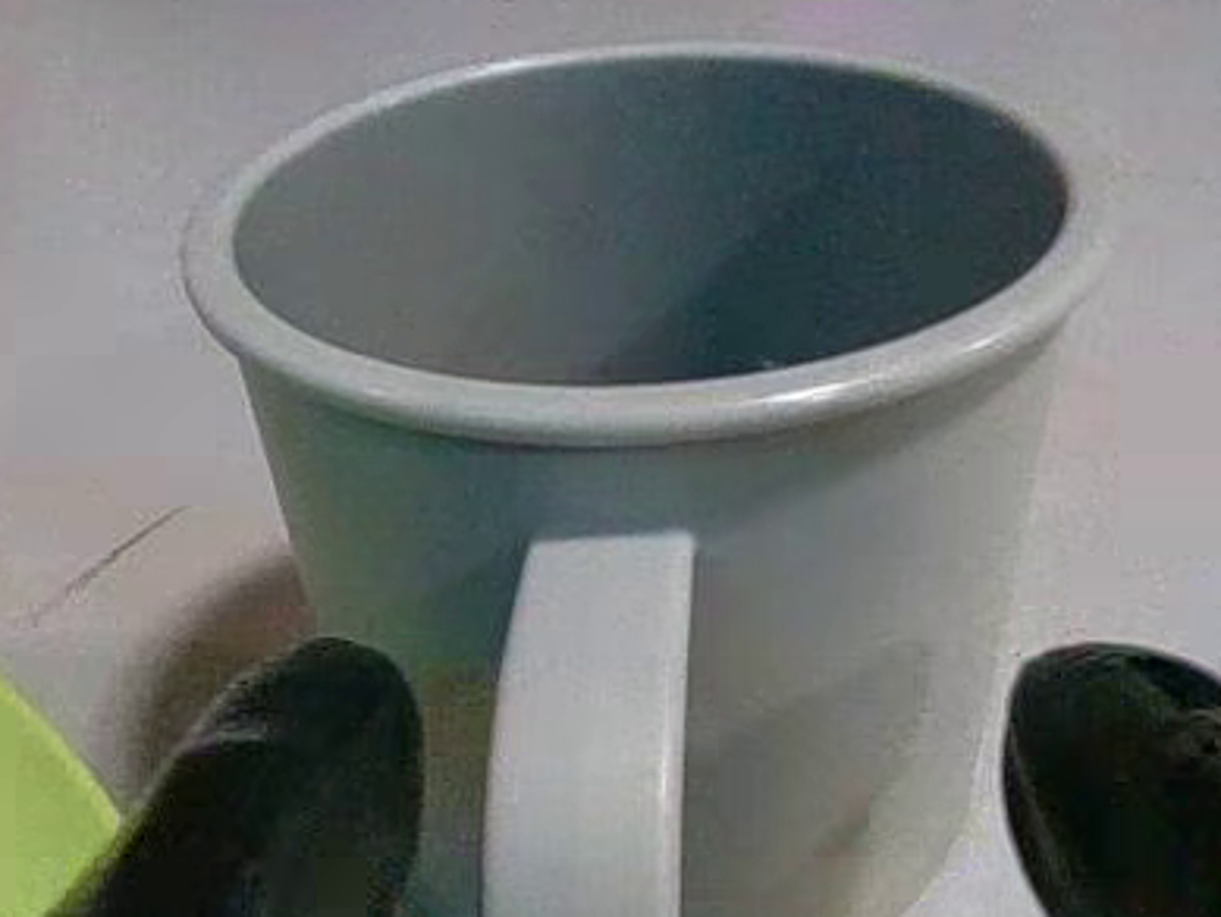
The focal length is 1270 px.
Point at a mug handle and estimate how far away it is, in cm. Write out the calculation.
Pixel: (591, 824)
Edges: (484, 847), (678, 846)
Span in pixels = sqrt((678 - 484)**2 + (847 - 846)**2) = 194 px
Physical span ~ 1.2 cm
Depth = focal length * physical span / span in pixels = 1270 * 1.2 / 194 = 7.9 cm
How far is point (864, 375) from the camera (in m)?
0.094
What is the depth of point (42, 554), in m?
0.200
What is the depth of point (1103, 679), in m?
0.092
